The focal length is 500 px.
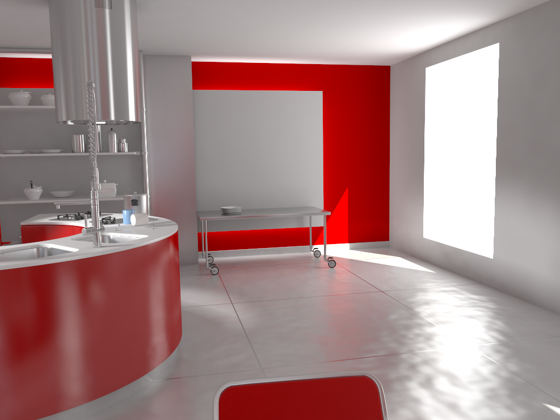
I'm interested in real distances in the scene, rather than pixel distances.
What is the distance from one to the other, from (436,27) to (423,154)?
5.71 feet

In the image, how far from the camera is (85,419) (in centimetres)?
265

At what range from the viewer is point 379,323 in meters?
4.07

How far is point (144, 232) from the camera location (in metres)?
3.27

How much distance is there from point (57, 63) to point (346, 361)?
9.77 ft

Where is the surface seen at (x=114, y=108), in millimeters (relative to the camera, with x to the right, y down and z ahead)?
(-1236, -755, 3746)

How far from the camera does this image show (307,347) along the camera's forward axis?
3.60 m

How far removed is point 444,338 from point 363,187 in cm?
372

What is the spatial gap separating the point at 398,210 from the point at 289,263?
182 centimetres

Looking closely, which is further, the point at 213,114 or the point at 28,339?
the point at 213,114

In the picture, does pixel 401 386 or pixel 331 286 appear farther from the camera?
pixel 331 286

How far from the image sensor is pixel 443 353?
344 cm

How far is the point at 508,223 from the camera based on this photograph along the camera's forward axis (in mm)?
4792

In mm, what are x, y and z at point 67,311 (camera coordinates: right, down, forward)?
(-1072, 513, 2528)

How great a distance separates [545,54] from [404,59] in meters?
2.58

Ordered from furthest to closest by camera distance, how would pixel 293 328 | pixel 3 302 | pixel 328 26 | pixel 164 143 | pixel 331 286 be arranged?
1. pixel 164 143
2. pixel 331 286
3. pixel 328 26
4. pixel 293 328
5. pixel 3 302

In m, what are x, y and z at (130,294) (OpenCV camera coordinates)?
(-0.84, 0.47, 2.83)

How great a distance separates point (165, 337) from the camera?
10.4 ft

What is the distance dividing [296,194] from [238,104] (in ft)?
4.56

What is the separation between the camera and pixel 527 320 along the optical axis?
4095 mm

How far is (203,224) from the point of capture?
21.2 feet

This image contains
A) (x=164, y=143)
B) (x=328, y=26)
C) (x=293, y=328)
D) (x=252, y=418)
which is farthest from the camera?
(x=164, y=143)

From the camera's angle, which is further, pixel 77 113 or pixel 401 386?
pixel 77 113
